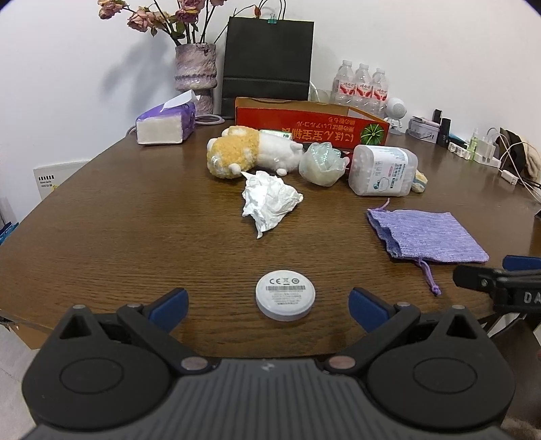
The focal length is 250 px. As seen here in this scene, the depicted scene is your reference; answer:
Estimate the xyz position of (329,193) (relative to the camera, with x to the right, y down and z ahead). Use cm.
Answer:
(7.8, -4.4, 31.6)

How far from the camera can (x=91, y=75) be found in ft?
2.153

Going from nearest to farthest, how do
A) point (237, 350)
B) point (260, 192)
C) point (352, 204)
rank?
point (237, 350), point (260, 192), point (352, 204)

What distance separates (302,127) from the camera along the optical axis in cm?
46.9

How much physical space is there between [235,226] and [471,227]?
325 mm

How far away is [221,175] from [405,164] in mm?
240

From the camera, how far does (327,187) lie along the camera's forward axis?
0.331 meters

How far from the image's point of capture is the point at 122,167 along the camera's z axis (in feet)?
1.221

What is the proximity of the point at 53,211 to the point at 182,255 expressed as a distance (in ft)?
0.753

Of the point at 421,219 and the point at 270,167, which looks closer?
the point at 421,219

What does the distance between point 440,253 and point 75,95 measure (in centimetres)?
120.0

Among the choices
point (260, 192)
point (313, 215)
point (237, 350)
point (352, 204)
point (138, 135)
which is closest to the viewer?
point (237, 350)

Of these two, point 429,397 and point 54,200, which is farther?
point 54,200

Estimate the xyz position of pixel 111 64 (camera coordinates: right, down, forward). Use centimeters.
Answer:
(-58.0, -60.2, 65.2)

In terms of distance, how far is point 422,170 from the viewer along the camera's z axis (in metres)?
0.455

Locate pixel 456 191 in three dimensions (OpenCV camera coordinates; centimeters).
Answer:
(36.0, -6.9, 38.4)

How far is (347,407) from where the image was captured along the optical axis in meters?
0.043

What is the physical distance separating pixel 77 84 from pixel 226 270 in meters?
1.052

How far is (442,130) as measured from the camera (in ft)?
2.460

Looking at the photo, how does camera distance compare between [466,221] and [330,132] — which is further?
[330,132]

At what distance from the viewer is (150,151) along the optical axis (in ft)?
1.433

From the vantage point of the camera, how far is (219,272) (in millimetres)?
193

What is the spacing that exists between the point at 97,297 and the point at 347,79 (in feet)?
2.857
